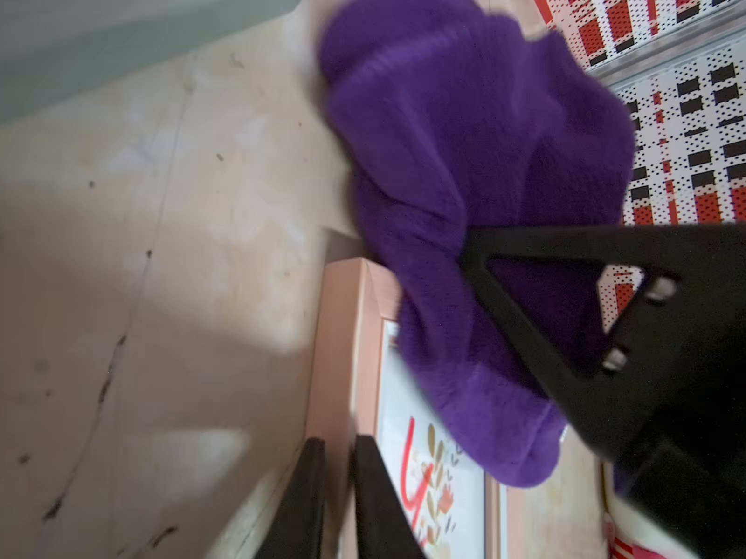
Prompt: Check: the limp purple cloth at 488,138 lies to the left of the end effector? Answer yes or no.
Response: No

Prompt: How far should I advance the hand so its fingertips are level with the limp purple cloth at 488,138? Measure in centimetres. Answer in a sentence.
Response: Ignoring sideways offset, the limp purple cloth at 488,138 is ahead of the fingertips along the approach axis by 6.2 centimetres.

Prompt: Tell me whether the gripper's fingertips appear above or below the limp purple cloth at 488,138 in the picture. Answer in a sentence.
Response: In the picture, the gripper's fingertips are below the limp purple cloth at 488,138.

